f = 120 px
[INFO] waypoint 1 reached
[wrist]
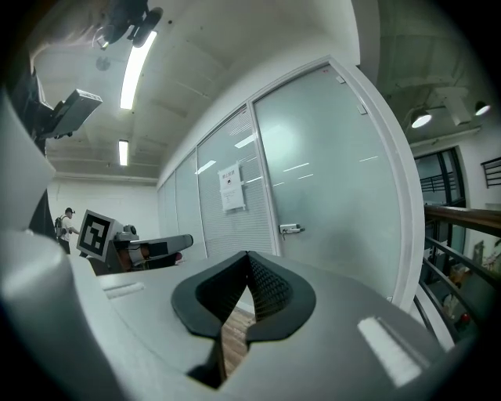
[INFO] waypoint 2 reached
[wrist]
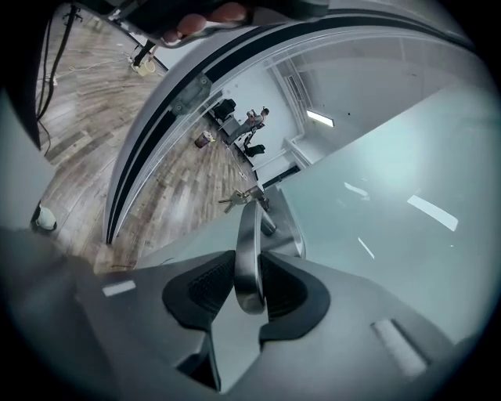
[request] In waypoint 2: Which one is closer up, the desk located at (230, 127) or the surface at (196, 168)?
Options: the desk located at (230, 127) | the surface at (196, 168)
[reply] the surface at (196, 168)
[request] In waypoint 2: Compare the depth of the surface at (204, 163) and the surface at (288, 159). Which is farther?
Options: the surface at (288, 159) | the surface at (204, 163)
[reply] the surface at (288, 159)
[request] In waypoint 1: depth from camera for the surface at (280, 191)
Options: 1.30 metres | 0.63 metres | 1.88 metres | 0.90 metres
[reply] 0.90 metres
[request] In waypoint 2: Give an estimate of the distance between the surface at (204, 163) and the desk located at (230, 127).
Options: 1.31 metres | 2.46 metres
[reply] 2.46 metres
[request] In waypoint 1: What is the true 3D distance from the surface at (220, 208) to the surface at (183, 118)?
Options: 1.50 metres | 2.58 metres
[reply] 2.58 metres
